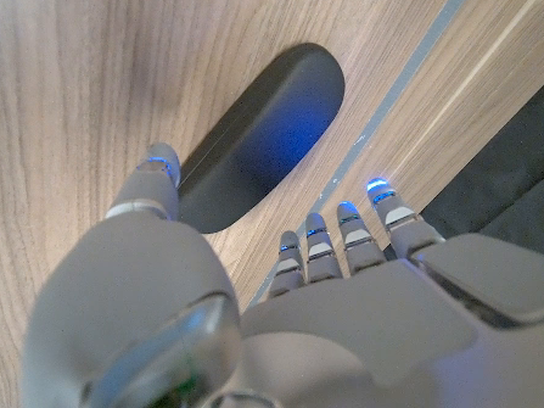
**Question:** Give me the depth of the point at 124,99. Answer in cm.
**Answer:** 16

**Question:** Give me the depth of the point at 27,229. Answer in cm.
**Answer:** 18

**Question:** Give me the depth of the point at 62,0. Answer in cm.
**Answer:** 12

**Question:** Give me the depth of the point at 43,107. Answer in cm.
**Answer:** 14

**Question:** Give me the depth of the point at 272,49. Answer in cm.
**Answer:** 18

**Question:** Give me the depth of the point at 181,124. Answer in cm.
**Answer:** 18

